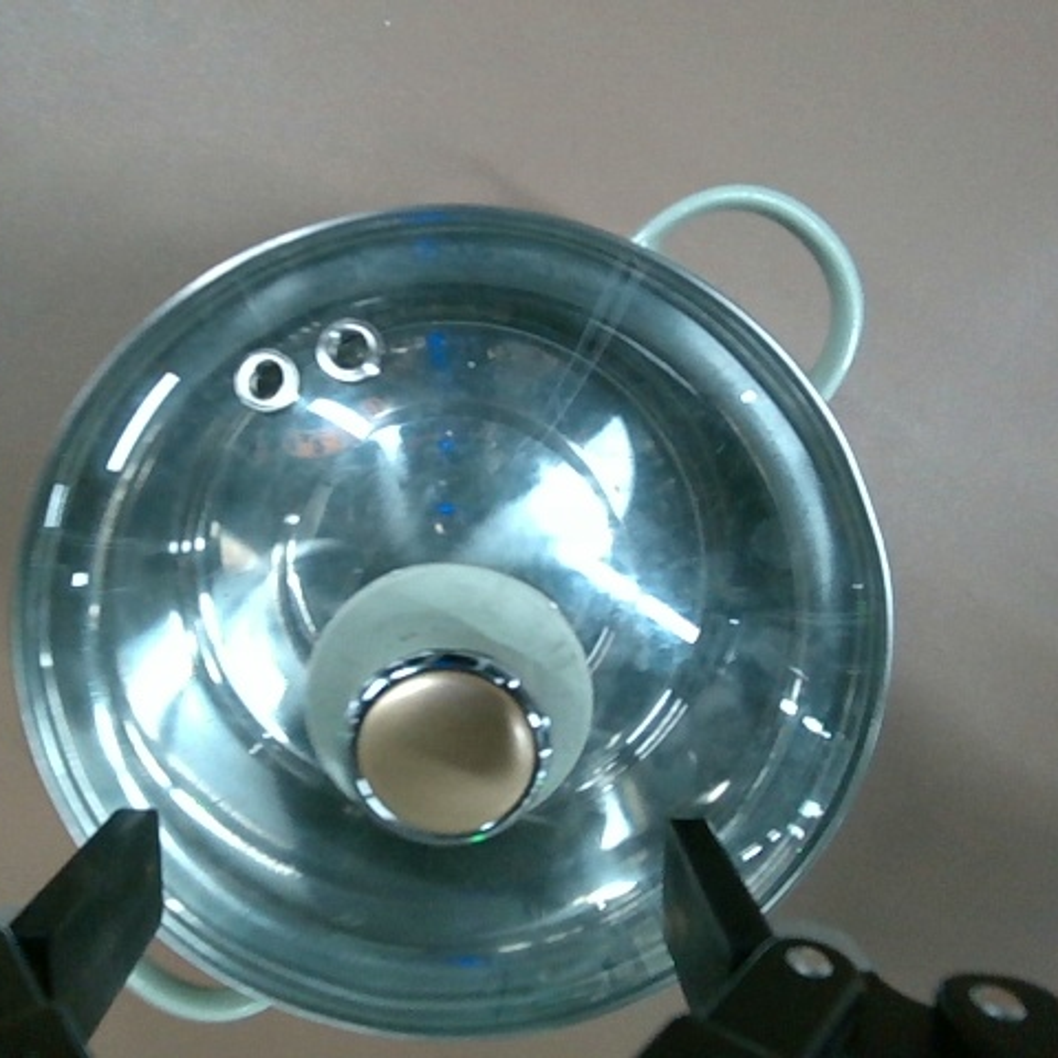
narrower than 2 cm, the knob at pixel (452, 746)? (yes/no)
no
